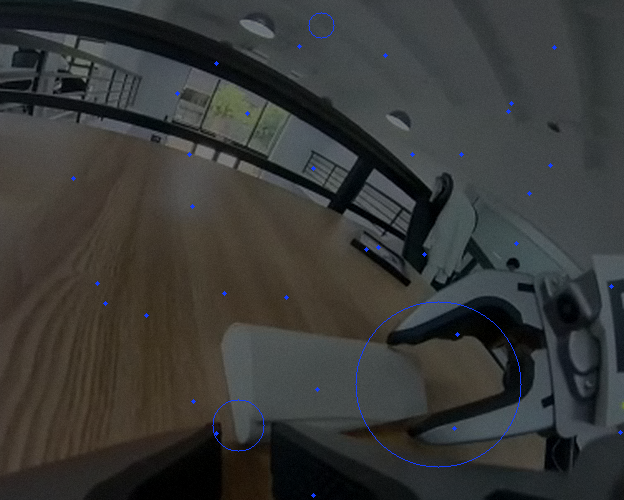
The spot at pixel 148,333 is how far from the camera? 11.4 cm
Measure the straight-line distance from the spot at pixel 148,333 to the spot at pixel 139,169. 28.7 cm
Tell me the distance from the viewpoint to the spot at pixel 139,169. 29.7 cm
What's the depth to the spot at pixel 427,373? 26.4 cm
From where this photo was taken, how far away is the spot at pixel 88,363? 7.9 cm
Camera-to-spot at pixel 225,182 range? 43.3 cm
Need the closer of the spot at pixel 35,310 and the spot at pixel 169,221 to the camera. The spot at pixel 35,310
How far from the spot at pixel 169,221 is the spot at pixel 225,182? 22.6 cm
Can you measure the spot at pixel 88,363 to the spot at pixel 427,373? 31.5 cm
